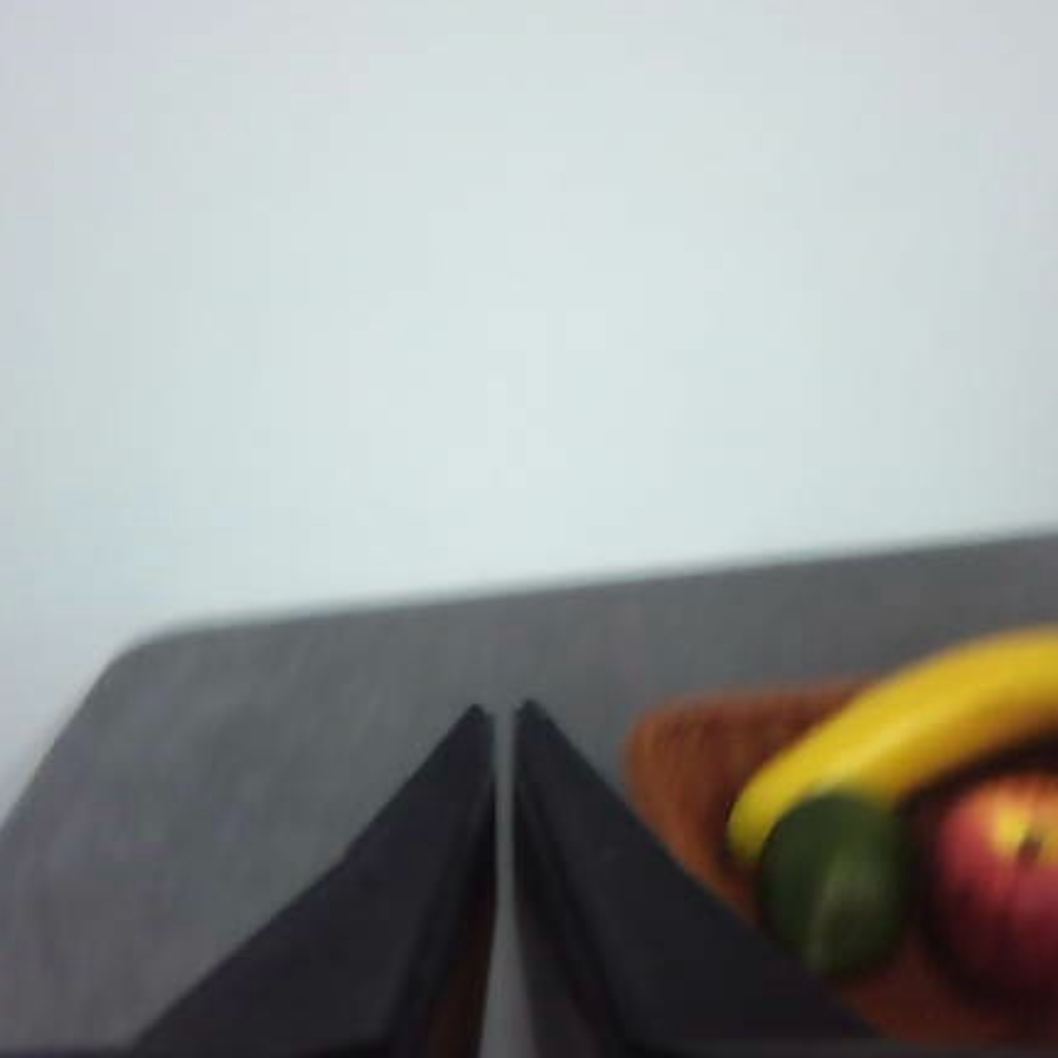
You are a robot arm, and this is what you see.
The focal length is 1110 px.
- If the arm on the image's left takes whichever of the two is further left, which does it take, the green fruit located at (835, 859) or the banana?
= the green fruit
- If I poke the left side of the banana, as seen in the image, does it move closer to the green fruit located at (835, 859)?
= no
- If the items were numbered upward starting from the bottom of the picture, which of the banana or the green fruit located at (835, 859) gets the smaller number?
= the green fruit
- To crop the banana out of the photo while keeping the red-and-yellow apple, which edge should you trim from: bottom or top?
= top
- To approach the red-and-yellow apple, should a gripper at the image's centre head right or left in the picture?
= right
